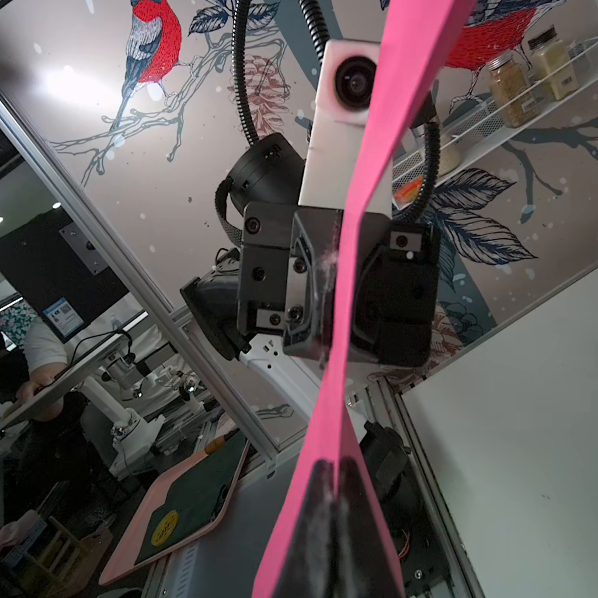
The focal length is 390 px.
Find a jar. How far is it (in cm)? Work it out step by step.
Position in the image: (509, 85)
Endpoints: (498, 56), (523, 124)
Size in the image = √((523 − 498)² + (124 − 56)²) = 72 px
Physical size ≈ 11.4 cm
Depth = focal length × physical size ÷ size in the image = 390 × 11.4 ÷ 72 = 61.8 cm
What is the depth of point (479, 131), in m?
0.68
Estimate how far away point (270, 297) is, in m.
0.19
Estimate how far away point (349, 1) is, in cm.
69.8
